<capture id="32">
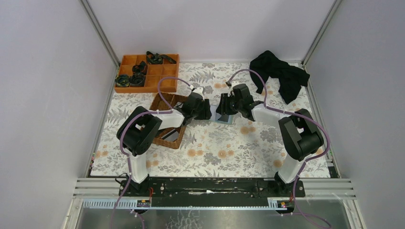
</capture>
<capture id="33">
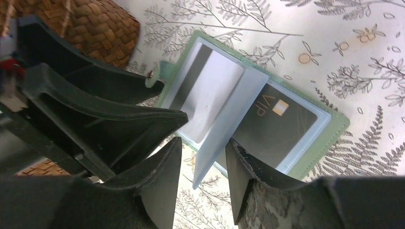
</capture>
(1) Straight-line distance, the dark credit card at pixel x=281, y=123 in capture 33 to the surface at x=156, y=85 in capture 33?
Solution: Approximately 13 cm
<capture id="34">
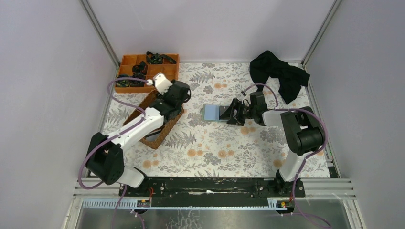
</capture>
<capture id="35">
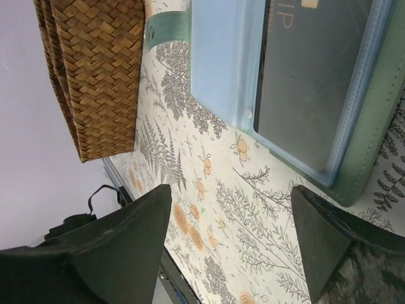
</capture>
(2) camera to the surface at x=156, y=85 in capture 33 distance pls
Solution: Approximately 22 cm
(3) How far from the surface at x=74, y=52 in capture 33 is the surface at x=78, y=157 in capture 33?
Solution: Approximately 8 cm
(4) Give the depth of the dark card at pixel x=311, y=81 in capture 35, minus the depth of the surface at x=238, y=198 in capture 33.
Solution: 3 cm
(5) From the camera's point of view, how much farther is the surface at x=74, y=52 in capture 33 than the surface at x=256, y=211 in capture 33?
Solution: Approximately 10 cm
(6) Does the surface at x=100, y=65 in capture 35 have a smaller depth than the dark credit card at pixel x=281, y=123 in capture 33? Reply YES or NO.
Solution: NO
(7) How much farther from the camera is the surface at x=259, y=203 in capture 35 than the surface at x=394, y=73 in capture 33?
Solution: 5 cm
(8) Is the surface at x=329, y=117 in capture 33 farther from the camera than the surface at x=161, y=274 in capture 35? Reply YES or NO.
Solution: NO
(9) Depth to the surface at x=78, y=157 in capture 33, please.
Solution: Approximately 13 cm
